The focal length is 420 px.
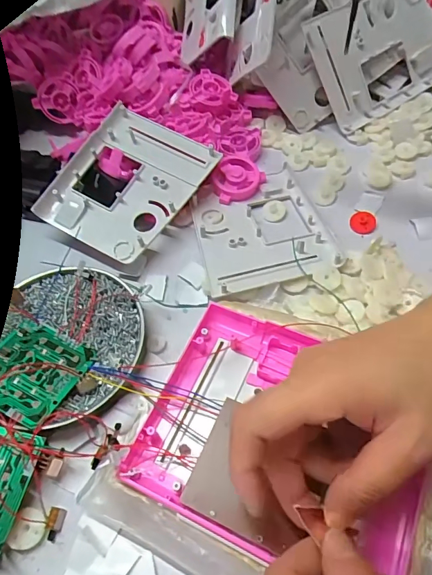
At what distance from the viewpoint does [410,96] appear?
47.2cm

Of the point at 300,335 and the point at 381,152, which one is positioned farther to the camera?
the point at 381,152

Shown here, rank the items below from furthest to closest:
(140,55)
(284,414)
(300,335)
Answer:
1. (140,55)
2. (300,335)
3. (284,414)

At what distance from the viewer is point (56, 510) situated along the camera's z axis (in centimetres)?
27.1

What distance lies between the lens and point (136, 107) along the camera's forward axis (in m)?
0.468

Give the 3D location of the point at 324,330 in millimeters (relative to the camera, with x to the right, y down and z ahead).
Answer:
(75, 29, 288)

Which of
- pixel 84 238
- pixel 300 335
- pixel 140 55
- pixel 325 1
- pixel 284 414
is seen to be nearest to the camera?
pixel 284 414

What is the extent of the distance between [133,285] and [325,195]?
20.8cm

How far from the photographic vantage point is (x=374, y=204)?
404 millimetres

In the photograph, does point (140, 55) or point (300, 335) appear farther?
point (140, 55)

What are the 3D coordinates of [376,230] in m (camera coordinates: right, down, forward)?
(0.149, -0.053, 0.386)

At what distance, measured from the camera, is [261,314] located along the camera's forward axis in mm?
302

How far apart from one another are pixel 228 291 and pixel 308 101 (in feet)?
0.863

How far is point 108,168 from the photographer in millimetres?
417

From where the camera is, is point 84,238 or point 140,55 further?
point 140,55

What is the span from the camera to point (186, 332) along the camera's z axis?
13.62 inches

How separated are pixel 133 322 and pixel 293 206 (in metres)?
0.194

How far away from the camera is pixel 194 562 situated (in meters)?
0.232

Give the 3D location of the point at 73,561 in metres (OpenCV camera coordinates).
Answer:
(-0.088, 0.169, 0.256)

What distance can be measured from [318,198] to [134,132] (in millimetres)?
194

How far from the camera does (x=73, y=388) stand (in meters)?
0.306

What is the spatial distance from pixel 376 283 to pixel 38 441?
283 millimetres

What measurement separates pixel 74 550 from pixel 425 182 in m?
0.432
